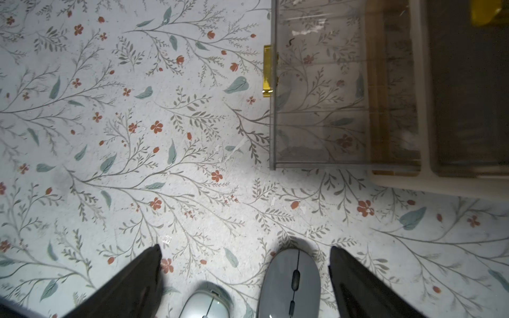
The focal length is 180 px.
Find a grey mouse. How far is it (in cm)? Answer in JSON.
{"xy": [290, 287], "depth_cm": 18.3}
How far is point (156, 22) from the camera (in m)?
0.256
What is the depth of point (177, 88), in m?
0.244
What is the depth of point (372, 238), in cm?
20.3
